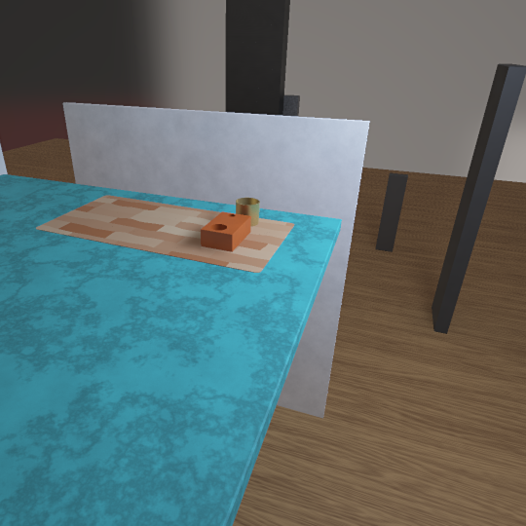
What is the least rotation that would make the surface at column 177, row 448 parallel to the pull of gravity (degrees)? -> Approximately 90 deg.
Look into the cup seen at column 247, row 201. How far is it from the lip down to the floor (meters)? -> Approximately 0.043m.
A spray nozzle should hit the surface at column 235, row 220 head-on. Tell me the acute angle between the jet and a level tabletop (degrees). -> Approximately 88 deg.
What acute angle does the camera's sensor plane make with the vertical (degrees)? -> Approximately 27 deg.
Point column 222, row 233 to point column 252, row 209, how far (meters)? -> Approximately 0.131m.
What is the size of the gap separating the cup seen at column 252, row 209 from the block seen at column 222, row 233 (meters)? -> Approximately 0.023m.
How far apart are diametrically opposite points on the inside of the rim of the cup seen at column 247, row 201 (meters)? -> Approximately 0.046m.
